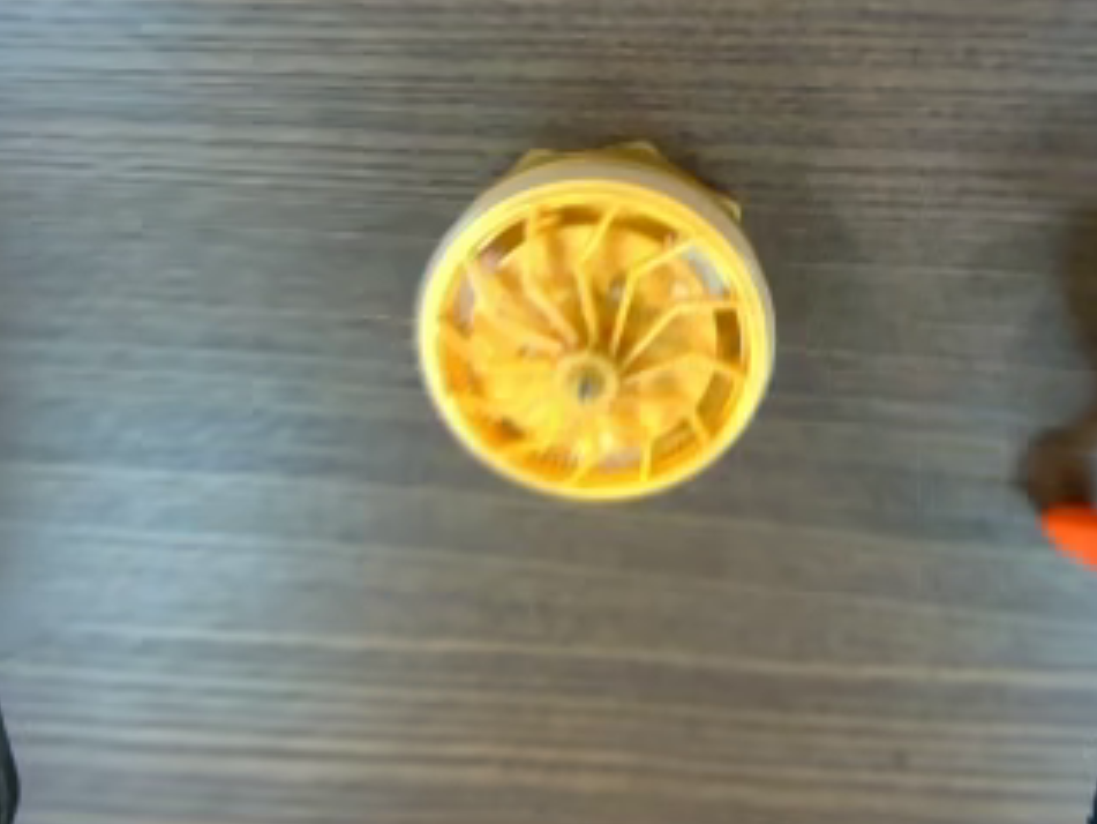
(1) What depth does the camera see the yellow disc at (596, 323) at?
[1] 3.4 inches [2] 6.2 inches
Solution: 2
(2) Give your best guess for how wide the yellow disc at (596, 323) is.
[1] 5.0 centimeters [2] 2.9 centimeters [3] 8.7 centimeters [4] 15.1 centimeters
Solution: 1
